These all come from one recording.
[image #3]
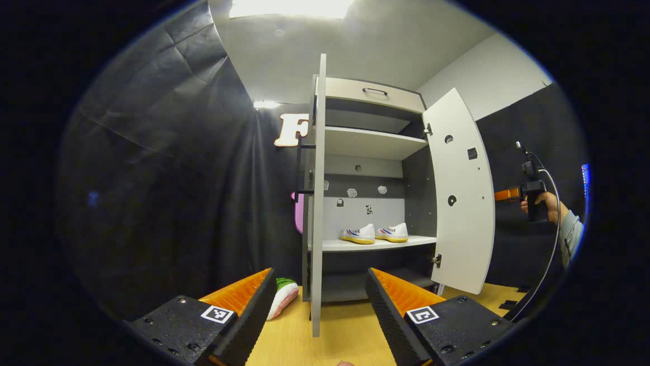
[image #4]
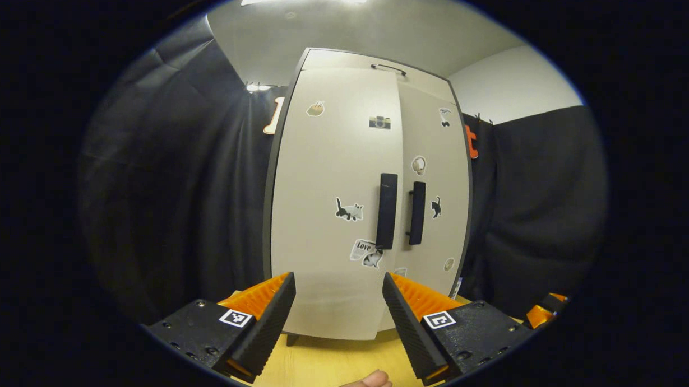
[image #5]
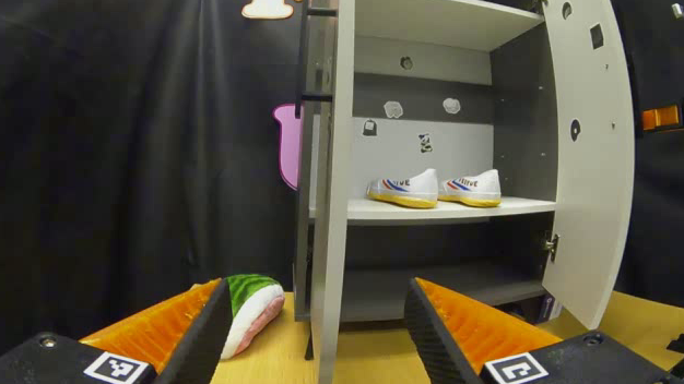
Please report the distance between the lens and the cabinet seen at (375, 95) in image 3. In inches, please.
26.5
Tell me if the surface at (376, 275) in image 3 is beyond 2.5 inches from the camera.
yes
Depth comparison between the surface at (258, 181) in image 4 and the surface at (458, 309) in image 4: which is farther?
surface at (258, 181) in image 4
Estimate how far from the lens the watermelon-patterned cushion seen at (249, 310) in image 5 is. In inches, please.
24.5
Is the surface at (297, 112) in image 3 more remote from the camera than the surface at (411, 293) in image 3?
yes
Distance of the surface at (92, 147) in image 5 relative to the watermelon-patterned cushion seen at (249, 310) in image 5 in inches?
18.6
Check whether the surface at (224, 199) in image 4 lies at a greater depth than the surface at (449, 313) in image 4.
yes
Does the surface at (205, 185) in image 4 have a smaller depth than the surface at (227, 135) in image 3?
yes
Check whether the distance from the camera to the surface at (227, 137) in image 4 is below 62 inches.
yes
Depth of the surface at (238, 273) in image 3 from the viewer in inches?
30.4
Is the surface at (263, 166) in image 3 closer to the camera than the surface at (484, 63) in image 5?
no
